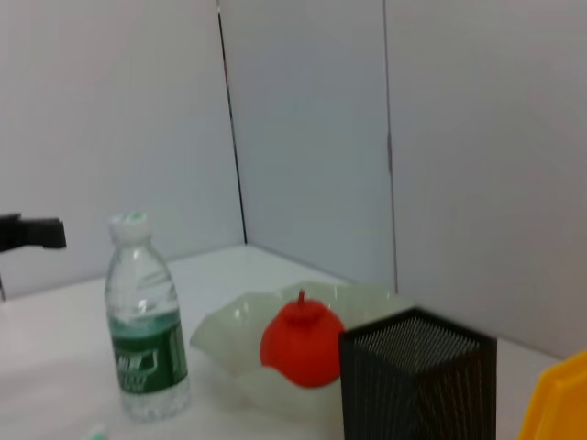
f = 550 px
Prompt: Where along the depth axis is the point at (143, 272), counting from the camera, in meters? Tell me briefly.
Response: In this image, the depth of the point at (143, 272) is roughly 0.459 meters.

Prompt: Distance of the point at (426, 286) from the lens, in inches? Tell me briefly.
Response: The camera sees the point at (426, 286) at a depth of 25.7 inches.

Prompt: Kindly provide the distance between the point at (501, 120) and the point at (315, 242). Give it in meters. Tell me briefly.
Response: Straight-line distance, the point at (501, 120) to the point at (315, 242): 0.376 meters.

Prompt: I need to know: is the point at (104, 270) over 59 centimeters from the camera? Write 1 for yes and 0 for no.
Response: 1

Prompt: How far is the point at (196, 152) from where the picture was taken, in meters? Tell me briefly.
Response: Measured from the camera, the point at (196, 152) is 0.958 meters away.

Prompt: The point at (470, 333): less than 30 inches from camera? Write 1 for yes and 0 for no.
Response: 1

